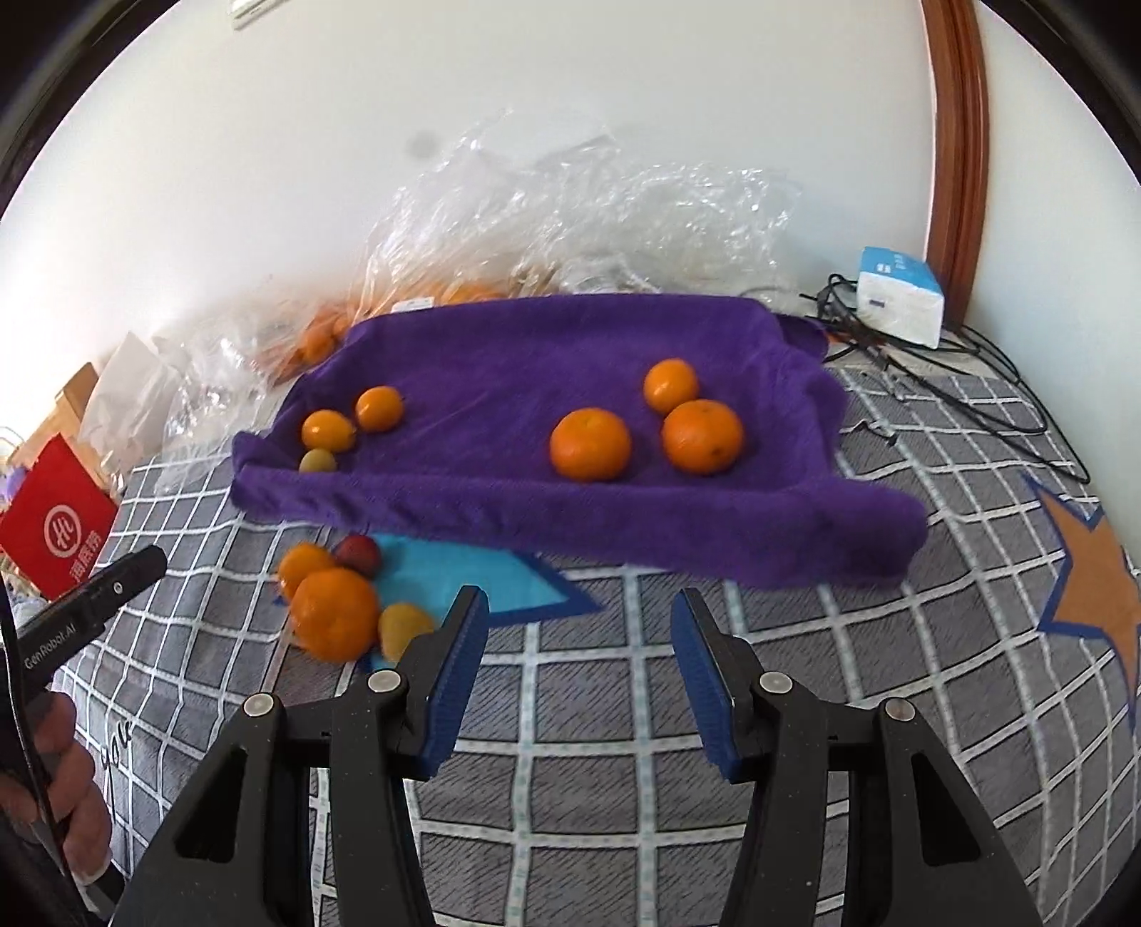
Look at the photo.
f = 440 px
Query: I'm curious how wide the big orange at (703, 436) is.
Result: roughly 0.041 m
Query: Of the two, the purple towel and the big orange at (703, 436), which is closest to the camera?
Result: It looks like the big orange is nearer.
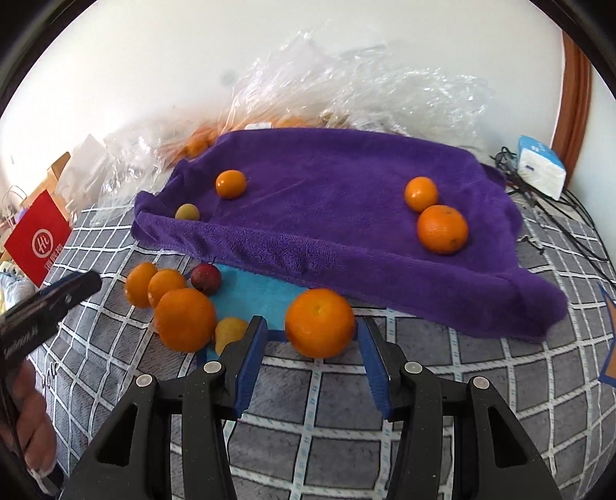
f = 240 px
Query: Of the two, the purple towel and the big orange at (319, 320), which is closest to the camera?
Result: It looks like the big orange is nearer.
